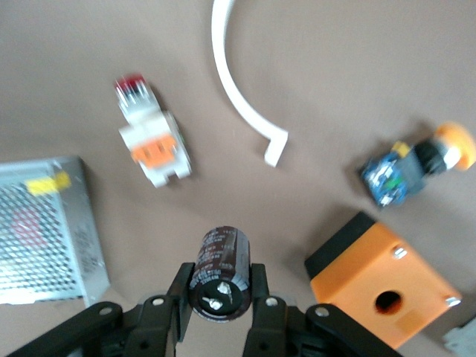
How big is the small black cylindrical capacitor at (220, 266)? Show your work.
Actual size: about 5.3 cm
Edges: (220, 227), (220, 321)
Size in the image = 321 - 227 = 94 px
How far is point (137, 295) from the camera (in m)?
0.28
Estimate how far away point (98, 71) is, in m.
0.23
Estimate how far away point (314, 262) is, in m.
0.26
